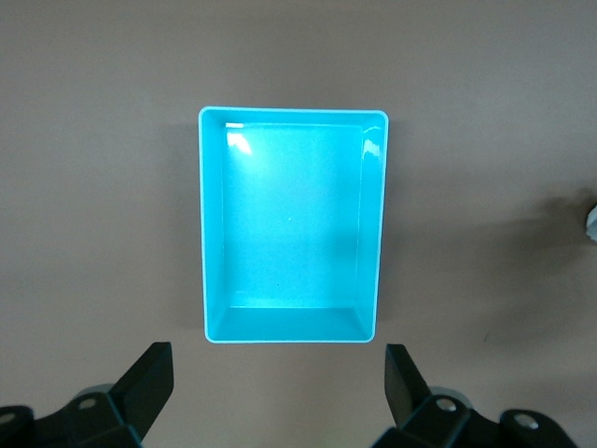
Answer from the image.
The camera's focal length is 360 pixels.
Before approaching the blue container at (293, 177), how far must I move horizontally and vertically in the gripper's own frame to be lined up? 0.003 metres to the left, 0.105 metres up.
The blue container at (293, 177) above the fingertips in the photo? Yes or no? Yes.
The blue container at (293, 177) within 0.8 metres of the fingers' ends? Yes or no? Yes.
